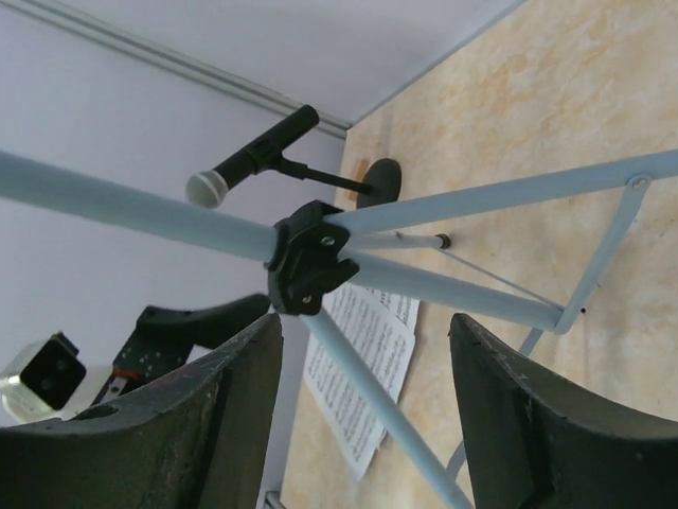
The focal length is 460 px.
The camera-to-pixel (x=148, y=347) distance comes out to 39 cm.
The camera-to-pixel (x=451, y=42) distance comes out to 64 cm.
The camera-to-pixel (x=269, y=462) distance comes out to 86 cm.
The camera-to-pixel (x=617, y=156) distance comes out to 36 cm.
